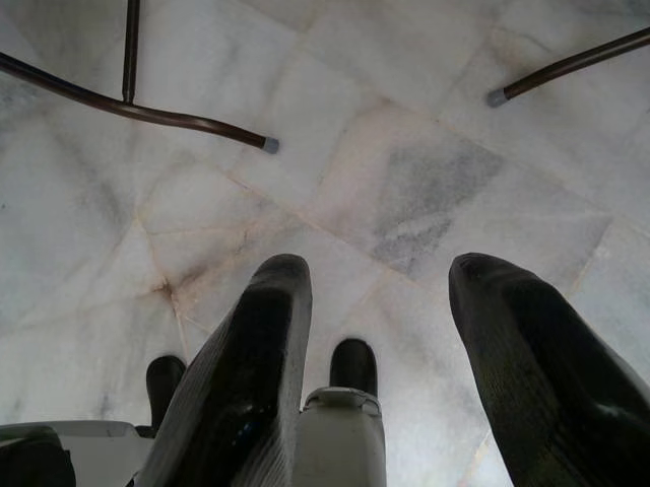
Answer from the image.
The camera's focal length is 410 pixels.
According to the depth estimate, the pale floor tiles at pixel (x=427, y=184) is 67 cm from the camera.
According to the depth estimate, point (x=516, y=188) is 65 cm from the camera.
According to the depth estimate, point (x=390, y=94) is 70 cm from the camera.
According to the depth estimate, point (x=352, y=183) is 68 cm from the camera.
